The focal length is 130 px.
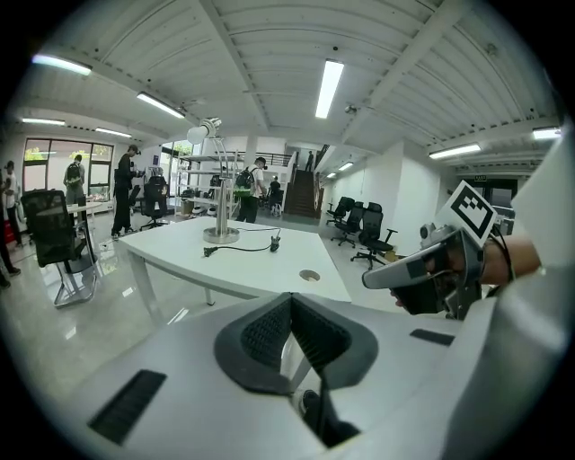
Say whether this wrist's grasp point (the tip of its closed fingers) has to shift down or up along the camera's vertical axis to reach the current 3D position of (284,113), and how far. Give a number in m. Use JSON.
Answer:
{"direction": "up", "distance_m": 2.621}

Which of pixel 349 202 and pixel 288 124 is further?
pixel 349 202

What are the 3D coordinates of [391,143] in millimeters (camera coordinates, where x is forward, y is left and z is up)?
(2606, -2616, 2168)

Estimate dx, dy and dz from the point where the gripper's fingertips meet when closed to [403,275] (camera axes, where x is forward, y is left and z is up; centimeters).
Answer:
(1.2, -12.3, 0.0)

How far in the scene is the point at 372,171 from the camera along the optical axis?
3.52 m

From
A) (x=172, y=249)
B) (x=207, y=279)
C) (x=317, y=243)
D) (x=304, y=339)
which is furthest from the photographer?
(x=317, y=243)

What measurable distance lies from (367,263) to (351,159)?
12.389 ft

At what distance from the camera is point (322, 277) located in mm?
357

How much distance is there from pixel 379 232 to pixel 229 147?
19.384ft

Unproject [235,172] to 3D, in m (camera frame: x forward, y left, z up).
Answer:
(3.253, 1.358, 1.449)

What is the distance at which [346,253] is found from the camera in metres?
2.73

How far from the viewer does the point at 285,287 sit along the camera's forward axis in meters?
0.29

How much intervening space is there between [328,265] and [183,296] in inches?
52.84

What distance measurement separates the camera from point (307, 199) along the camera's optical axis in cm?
563.8

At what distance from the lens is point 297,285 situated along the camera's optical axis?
30.5cm

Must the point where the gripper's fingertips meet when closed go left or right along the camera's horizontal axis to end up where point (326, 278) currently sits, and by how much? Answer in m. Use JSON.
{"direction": "right", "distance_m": 0.097}

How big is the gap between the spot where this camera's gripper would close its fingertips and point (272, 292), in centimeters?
18.4

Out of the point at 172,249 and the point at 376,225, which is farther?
the point at 376,225

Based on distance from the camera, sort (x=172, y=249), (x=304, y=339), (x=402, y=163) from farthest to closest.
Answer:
(x=402, y=163) > (x=172, y=249) > (x=304, y=339)

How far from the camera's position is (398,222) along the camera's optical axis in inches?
101.59

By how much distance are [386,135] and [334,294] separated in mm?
3790

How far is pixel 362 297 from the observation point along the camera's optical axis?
1.43 m

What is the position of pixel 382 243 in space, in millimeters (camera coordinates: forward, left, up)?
(2156, -1701, -279)

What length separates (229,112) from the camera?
97.10 inches

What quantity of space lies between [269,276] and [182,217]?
4062 millimetres

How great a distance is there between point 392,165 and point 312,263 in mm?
3712

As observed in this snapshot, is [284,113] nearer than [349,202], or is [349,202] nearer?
[284,113]
